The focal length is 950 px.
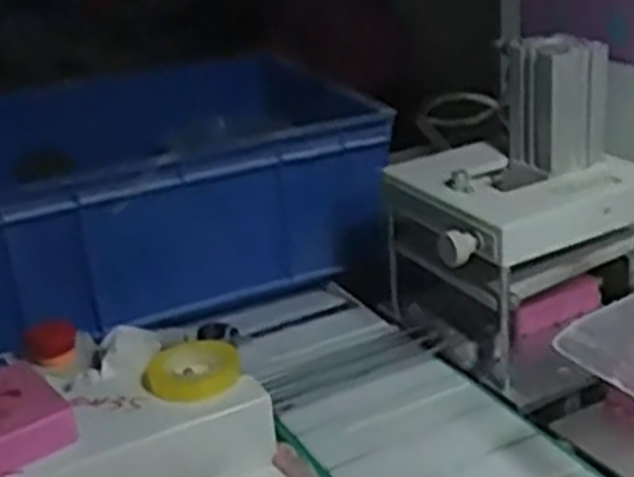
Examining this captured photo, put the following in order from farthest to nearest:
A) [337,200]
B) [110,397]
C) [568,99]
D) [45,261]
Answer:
1. [337,200]
2. [45,261]
3. [568,99]
4. [110,397]

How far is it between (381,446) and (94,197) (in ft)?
0.824

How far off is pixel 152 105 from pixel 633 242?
446mm

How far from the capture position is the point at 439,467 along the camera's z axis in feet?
1.662

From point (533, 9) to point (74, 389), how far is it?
0.420 m

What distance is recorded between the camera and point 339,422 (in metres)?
0.550

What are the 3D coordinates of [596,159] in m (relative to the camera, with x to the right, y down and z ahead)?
(0.179, -0.051, 0.604)

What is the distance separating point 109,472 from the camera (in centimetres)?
48.6

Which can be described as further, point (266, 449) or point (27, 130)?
point (27, 130)

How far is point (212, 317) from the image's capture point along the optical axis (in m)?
0.696

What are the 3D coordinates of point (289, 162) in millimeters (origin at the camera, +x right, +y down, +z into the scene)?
(-20, -55, 688)

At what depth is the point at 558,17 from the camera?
66.5 cm

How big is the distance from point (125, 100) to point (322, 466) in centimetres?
41.8

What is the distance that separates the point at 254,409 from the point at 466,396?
0.434ft

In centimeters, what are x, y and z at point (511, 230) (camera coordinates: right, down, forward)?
(10.9, -0.4, 53.2)

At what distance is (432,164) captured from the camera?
63.5 centimetres

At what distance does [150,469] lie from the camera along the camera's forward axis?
49.7 cm

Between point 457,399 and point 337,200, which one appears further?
point 337,200

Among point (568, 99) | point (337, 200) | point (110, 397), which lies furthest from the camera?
point (337, 200)

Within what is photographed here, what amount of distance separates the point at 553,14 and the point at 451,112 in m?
0.099

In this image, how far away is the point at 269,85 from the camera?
102.9 centimetres

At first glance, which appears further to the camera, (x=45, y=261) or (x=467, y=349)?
(x=45, y=261)

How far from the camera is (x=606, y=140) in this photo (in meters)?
0.603
